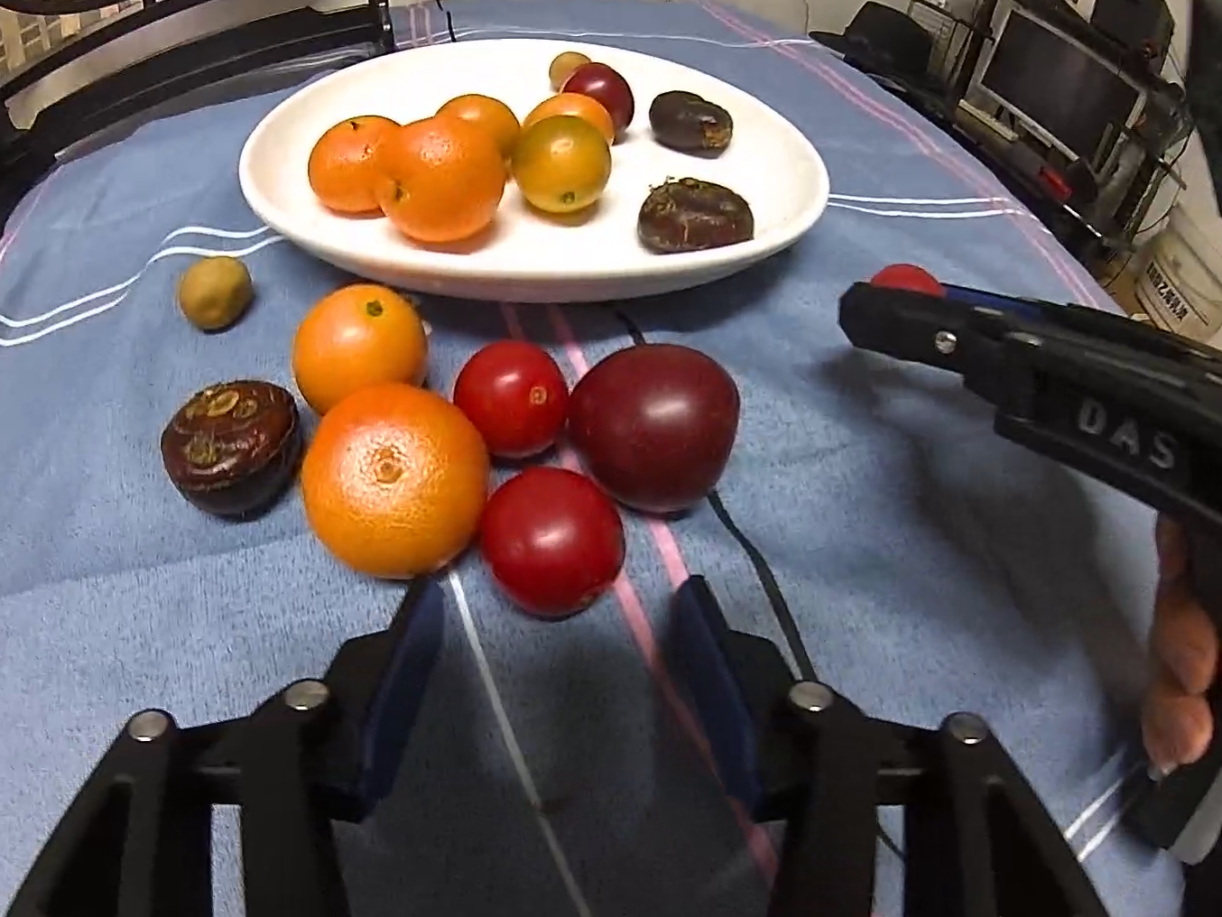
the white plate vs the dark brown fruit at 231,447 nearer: the dark brown fruit
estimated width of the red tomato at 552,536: 2.9 cm
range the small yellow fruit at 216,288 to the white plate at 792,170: 24.2 cm
